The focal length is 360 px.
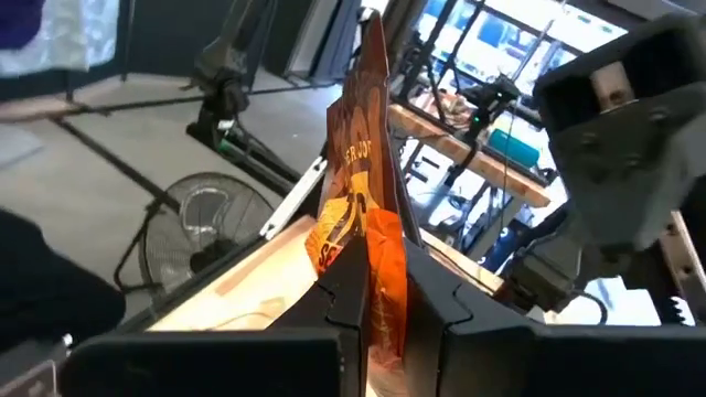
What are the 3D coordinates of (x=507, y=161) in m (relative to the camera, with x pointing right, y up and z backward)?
(0.684, 0.150, -1.565)

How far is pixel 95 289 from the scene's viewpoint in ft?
2.16

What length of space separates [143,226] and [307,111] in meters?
2.50

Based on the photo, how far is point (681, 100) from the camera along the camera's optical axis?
0.430 feet

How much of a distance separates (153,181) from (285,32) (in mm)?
2415

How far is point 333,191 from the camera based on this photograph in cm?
12.7

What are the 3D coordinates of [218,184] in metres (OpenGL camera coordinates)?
(-0.406, 0.034, -1.100)

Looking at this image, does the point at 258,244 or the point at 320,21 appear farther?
the point at 320,21

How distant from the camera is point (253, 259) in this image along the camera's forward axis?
0.48m

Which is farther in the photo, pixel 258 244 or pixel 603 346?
pixel 258 244

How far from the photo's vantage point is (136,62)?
2494mm

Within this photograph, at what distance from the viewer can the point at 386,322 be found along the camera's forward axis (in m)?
0.09

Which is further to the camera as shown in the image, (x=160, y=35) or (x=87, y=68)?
(x=160, y=35)

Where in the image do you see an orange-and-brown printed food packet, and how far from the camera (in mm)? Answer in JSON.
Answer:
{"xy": [359, 222], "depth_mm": 107}

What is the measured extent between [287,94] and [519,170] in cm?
271.3

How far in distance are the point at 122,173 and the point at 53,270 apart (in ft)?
4.18

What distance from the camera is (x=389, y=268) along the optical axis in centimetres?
8.6

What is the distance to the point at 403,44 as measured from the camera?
48.1cm
